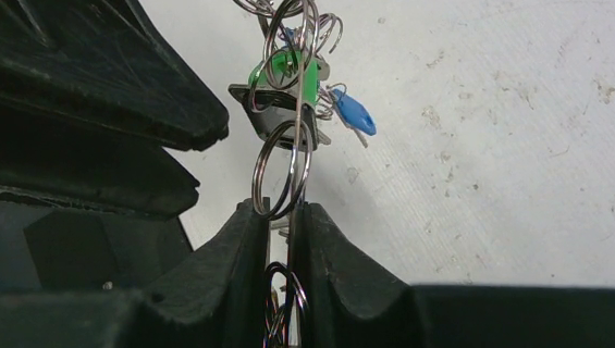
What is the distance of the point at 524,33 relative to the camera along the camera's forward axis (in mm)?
395

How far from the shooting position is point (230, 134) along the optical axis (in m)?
0.413

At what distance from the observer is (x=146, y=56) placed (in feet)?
0.320

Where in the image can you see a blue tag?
(356,114)

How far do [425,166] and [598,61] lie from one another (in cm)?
16.4

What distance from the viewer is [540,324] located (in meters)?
0.033

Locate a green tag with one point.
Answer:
(294,74)

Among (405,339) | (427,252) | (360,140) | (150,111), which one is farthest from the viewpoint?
(360,140)

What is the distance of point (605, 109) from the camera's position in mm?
371

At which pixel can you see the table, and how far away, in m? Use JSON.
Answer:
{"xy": [541, 52], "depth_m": 0.389}

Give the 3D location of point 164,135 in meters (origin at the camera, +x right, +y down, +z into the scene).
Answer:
(-0.028, -0.008, 0.092)

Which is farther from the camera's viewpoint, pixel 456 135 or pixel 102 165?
pixel 456 135

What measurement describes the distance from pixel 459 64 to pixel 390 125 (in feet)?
0.259

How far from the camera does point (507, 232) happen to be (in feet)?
1.185

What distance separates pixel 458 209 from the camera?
370 mm

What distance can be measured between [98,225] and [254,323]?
13.70 inches

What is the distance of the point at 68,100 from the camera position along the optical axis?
0.083 m

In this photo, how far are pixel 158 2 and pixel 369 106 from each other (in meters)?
0.239

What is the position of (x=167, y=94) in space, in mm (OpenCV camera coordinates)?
(-28, -16, 92)

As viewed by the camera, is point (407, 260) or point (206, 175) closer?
point (407, 260)
